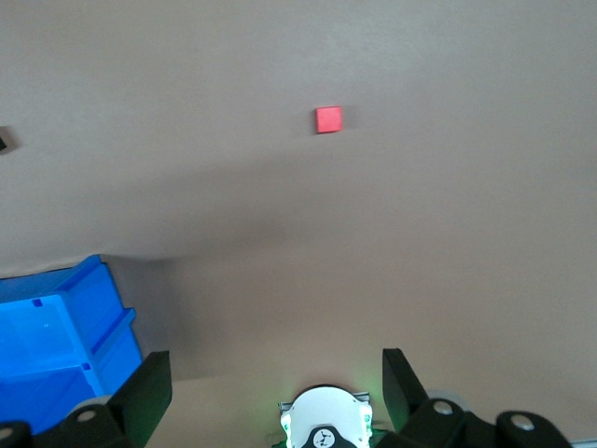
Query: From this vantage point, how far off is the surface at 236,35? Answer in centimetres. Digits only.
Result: 52.0
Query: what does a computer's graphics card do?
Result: it handles the work of drawing images and video for the screen.
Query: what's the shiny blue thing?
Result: a plastic bin
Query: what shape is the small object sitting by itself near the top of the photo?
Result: it's shaped like a little cube.
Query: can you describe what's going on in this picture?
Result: it's a view down onto a plain greyish surface with only a few things on it. there's a small red block out in the open, a blue plastic container on the left, and a bit of something dark at the left edge. black gripper parts and a rounded white piece stick in along the bottom.
